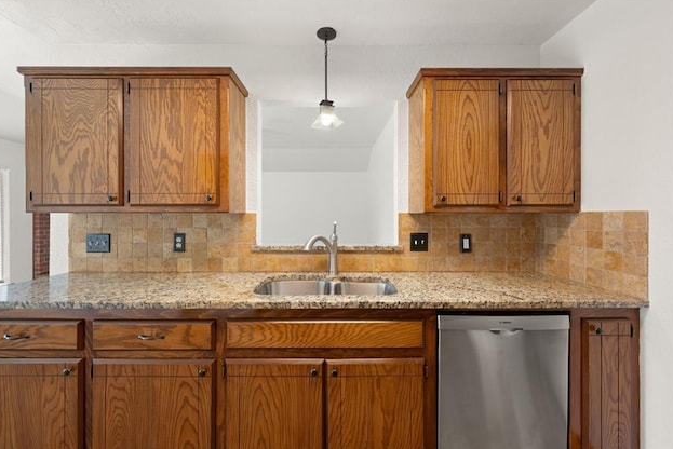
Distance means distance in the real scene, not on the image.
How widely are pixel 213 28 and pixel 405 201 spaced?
59.5 inches

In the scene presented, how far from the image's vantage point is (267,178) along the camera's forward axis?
531 centimetres

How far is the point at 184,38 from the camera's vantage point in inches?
86.5

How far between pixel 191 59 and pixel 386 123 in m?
2.05

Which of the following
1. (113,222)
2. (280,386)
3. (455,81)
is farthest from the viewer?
(113,222)

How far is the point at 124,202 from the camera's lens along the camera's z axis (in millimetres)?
1921

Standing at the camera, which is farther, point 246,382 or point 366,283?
point 366,283

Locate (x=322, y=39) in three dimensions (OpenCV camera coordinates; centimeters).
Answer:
(-8, -109, 218)

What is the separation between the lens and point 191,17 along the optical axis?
1.98 metres

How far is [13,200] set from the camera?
4.96 metres

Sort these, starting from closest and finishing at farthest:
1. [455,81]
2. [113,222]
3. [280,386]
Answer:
1. [280,386]
2. [455,81]
3. [113,222]

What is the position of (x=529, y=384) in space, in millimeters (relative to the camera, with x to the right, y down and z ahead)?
(817, 679, 1572)

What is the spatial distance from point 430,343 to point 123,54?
2.43m

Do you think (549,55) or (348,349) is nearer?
(348,349)

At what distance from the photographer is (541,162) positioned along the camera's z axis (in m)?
1.91

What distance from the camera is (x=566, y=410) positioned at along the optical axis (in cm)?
158

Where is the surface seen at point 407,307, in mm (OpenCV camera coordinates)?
(297, 346, 1548)

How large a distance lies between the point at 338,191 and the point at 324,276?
10.5 ft

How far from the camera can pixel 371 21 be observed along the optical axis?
203 cm

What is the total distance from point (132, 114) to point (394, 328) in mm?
1670

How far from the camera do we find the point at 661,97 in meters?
1.47

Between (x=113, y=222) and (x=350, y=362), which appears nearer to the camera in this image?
(x=350, y=362)

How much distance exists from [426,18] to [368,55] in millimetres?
417
